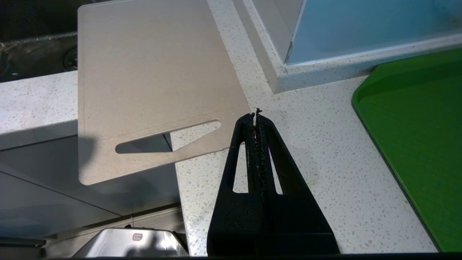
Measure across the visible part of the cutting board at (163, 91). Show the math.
Real span ≈ 26.2 cm
Endpoints: (78, 92), (242, 91)
Span in the image = sqrt((242 - 78)^2 + (92 - 91)^2) = 164 px
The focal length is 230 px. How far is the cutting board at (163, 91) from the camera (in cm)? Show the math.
Distance = focal length * real span / span in the image = 230 * 26.2 / 164 = 36.7 cm
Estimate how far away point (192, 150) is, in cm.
32.0
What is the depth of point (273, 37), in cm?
34.7
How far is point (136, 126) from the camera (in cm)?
33.5
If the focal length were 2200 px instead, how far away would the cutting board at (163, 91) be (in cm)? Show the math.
Distance = focal length * real span / span in the image = 2200 * 26.2 / 164 = 351.5 cm
